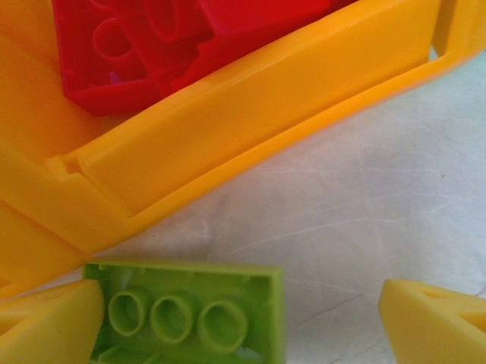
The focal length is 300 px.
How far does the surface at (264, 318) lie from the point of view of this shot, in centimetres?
8.7cm
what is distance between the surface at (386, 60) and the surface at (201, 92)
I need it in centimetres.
4.4cm
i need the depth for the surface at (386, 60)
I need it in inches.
2.7in
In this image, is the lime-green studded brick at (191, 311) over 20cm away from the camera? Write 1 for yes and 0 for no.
0
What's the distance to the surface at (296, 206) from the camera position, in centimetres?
10.7cm
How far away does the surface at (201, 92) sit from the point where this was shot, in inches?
2.5in
